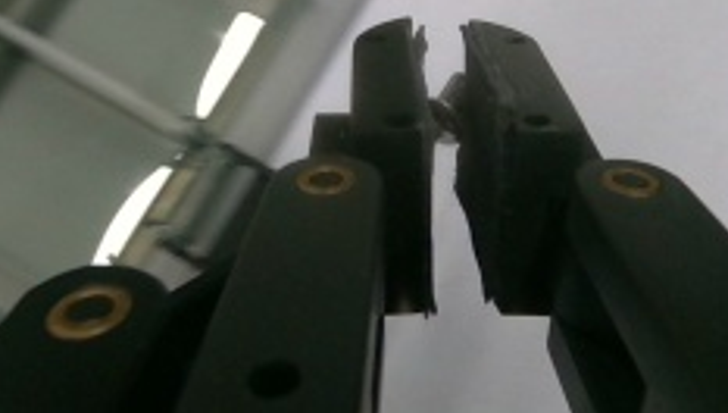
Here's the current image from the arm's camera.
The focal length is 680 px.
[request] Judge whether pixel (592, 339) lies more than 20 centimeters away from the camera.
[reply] no
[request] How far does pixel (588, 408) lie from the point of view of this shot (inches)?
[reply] 3.2 inches, roughly.
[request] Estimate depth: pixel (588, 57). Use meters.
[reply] Approximately 0.187 meters.
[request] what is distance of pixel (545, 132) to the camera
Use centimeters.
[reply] Its depth is about 8.4 centimeters.
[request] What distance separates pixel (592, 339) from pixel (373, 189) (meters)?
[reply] They're about 0.033 meters apart.
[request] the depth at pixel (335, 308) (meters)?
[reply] Estimated at 0.064 meters.
